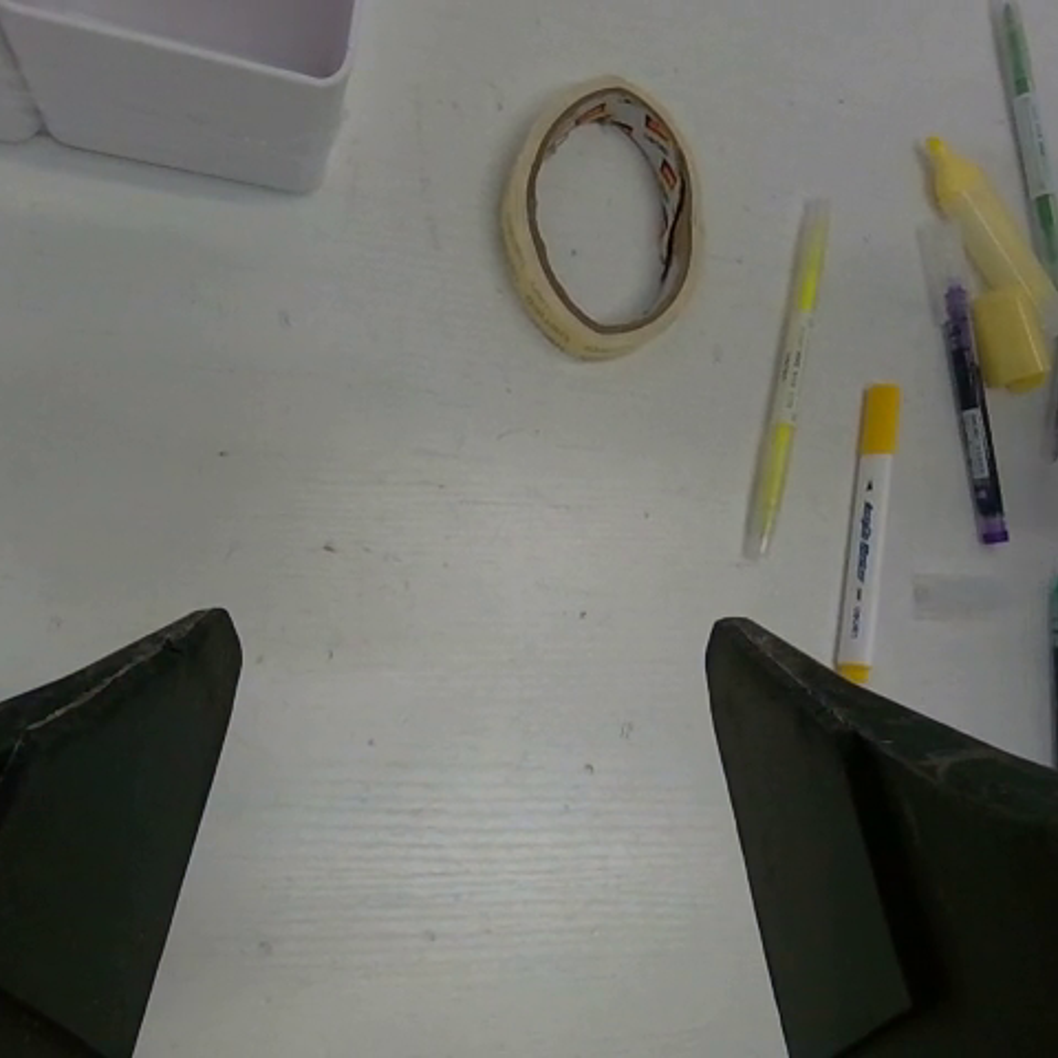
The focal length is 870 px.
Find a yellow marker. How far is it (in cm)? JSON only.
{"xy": [880, 397], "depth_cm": 35.5}
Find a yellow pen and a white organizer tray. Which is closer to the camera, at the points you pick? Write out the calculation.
Yellow pen: pixel (776, 441), depth ≈ 34.1 cm
White organizer tray: pixel (203, 87), depth ≈ 24.5 cm
Compare the depths: 24.5 < 34.1
Closer: white organizer tray
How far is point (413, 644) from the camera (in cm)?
30.2
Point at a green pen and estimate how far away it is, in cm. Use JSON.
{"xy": [1048, 232], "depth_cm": 39.1}
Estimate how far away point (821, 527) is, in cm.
34.9
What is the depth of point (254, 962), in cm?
27.8
